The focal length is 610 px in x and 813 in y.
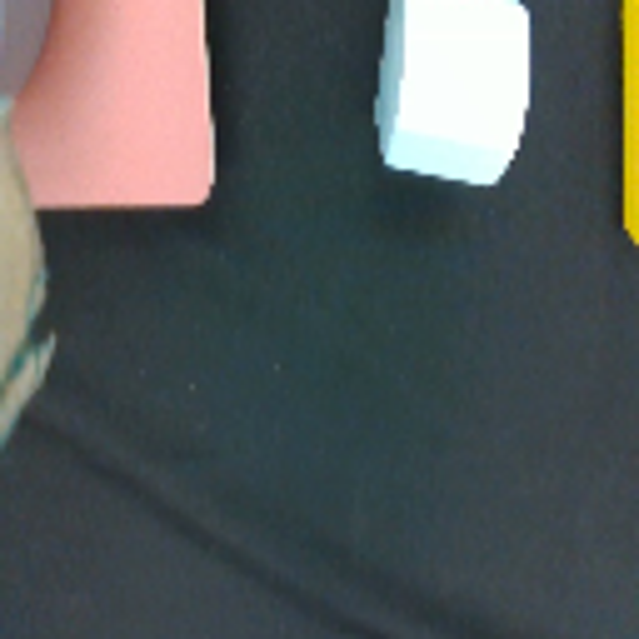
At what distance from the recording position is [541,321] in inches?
13.85

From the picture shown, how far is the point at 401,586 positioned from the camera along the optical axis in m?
0.406

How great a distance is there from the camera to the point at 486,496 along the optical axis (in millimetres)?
385

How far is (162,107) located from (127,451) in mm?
164

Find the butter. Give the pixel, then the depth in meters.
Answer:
(631, 127), 0.312 meters

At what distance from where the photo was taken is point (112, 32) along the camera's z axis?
0.294 metres

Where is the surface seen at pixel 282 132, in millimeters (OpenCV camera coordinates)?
(-20, -77, 325)

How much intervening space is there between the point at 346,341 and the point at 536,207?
11.9cm

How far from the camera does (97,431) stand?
37.4cm

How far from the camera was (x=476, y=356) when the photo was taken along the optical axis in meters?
0.358

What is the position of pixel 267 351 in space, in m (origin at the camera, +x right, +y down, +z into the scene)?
(-0.031, 0.012, 0.359)

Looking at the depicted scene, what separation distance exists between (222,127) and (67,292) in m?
0.114

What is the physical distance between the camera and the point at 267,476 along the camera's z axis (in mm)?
383

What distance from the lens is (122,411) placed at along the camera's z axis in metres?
0.370

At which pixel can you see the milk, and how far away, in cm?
(456, 87), 24.4 cm

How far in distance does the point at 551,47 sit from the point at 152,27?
20.0cm
